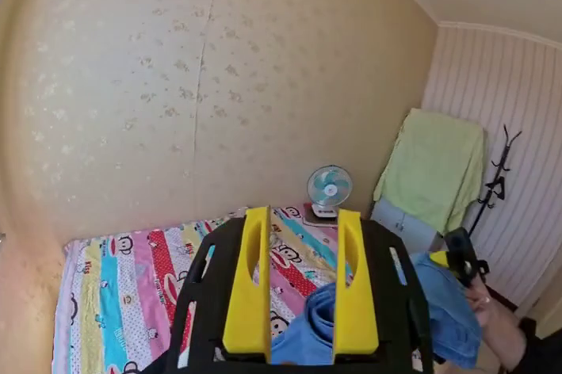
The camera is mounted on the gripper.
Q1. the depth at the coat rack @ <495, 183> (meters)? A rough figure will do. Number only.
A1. 1.85

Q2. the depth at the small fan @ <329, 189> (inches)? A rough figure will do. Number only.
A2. 69

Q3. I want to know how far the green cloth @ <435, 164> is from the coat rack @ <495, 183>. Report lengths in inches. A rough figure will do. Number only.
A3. 28

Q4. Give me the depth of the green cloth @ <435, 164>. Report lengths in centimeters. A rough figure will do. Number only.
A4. 212

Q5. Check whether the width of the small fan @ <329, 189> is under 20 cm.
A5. No.

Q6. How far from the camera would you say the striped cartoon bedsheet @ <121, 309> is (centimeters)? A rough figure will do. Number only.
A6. 75

